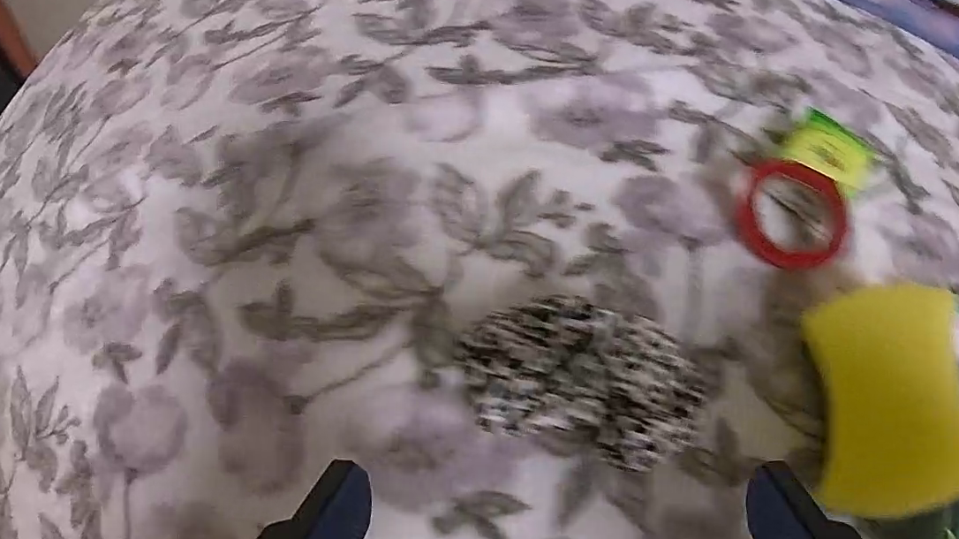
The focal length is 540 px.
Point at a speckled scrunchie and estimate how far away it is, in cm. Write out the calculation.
Position in the image: (578, 390)
Opposite edges: (458, 339), (703, 418)
Apparent size = sqrt((703 - 458)^2 + (418 - 339)^2) = 257 px
True size ≈ 10.1 cm
Depth = focal length * true size / apparent size = 540 * 10.1 / 257 = 21.2 cm
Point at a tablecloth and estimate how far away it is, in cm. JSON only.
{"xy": [203, 244], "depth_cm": 24.7}
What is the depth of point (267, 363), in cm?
22.6
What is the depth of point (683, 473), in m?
0.219
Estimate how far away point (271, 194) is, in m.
0.261
